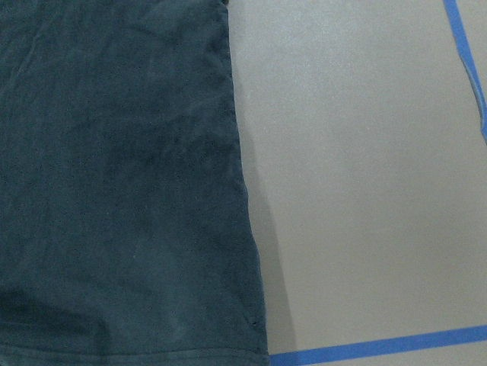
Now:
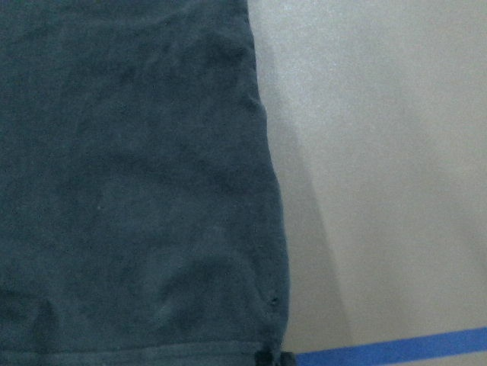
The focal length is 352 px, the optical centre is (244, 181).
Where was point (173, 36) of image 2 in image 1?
[182, 130]
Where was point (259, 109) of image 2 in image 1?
[243, 190]
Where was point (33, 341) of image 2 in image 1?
[95, 347]
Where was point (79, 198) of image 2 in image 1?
[120, 250]
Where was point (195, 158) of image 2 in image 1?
[199, 223]
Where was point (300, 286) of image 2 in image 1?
[269, 311]
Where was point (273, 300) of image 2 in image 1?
[254, 323]
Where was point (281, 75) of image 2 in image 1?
[259, 161]
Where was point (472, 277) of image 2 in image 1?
[383, 306]
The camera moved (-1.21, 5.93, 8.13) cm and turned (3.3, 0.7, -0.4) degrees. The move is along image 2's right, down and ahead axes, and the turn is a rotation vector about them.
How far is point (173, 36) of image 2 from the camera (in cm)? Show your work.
Same point in image 1: (182, 130)
Lens distortion: small
Corrected for the turn = (182, 130) rotated by (-3.3, -0.7, 0.4) degrees = (178, 150)
Parallax in y = 150 - 36 = 114 px
Pixels from centre = 150 - 181 = -31 px
Depth = (focal length * move down - pixels from centre * move ahead) / parallax = (352 * 5.93 - (-31) * 8.13) / 114 = (2087.36 - (-252.03)) / 114 = 2339.39 / 114 = 20.5 cm
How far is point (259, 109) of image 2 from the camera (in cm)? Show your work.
Same point in image 1: (243, 190)
Lens distortion: small
Corrected for the turn = (243, 190) rotated by (-3.3, -0.7, 0.4) degrees = (239, 210)
Parallax in y = 210 - 109 = 101 px
Pixels from centre = 210 - 181 = 29 px
Depth = (focal length * move down - pixels from centre * move ahead) / parallax = (352 * 5.93 - 29 * 8.13) / 101 = (2087.36 - 235.77) / 101 = 1851.59 / 101 = 18.3 cm
